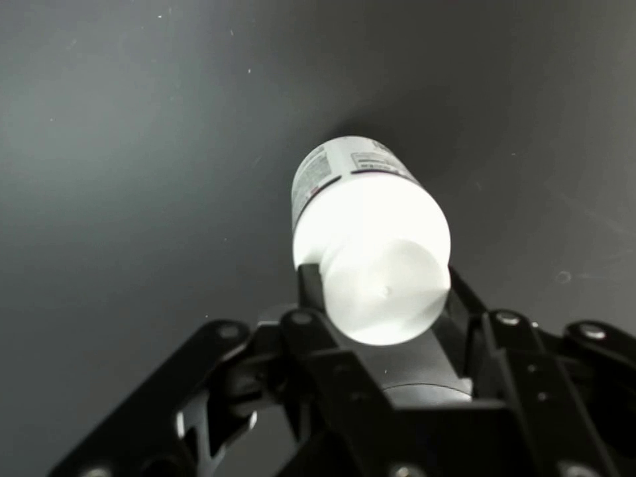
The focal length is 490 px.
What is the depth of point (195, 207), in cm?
29.4
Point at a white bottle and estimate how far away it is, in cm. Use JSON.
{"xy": [372, 234], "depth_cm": 15.4}
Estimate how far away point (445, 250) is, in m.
0.163
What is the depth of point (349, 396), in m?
0.089
